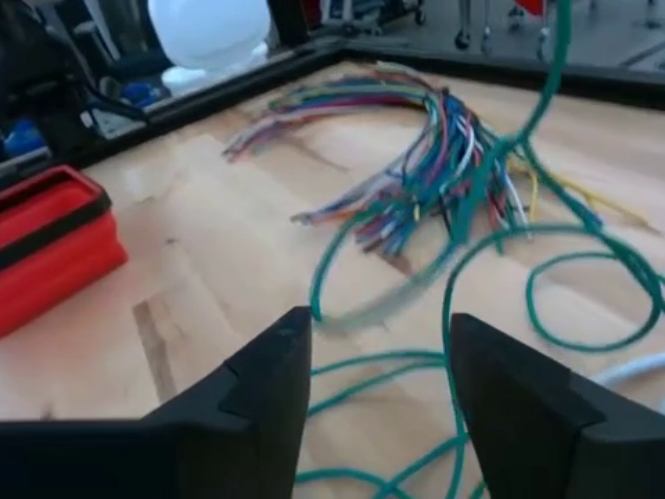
(1) How far must I push the gripper forward so the fingertips line up with the red box at pixel (9, 255)? Answer in m. Format: JSON
Solution: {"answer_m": 0.145}
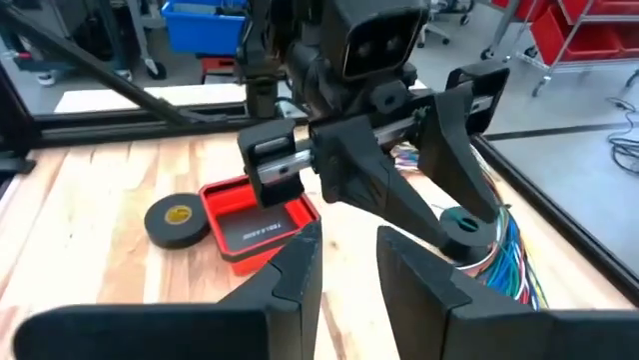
(2) How far must I push the gripper forward so the fingertips line up with the small black spool at pixel (471, 233)? Answer in m. Format: JSON
Solution: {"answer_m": 0.248}
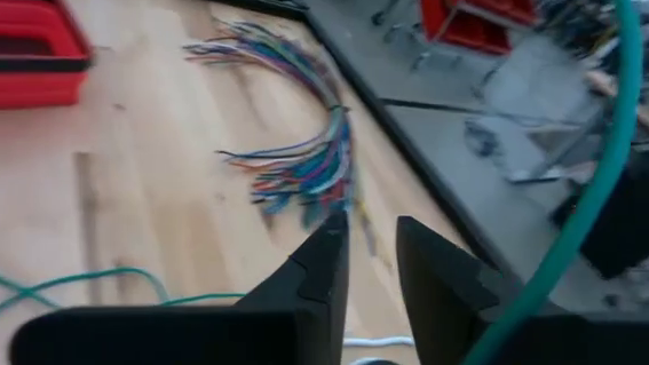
(3) How far must I push the gripper forward so the fingertips line up with the red box at pixel (13, 72)? Answer in m. Format: JSON
Solution: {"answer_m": 0.174}
